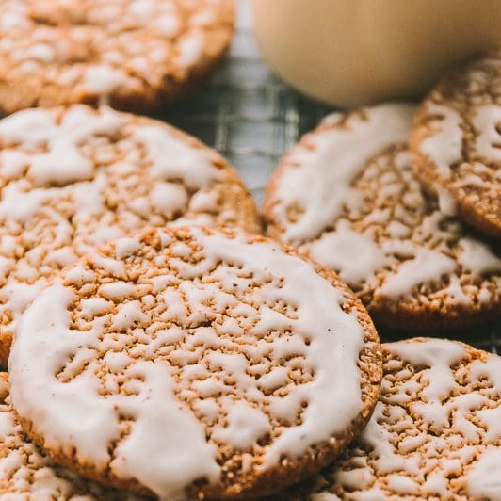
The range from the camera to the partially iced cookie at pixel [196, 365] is 338 mm.
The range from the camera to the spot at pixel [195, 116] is 433 mm.
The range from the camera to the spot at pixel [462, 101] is 390 mm.
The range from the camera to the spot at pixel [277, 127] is 434 mm.
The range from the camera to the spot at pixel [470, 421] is 347 mm.
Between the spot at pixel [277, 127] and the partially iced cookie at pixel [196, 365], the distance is 114 mm.
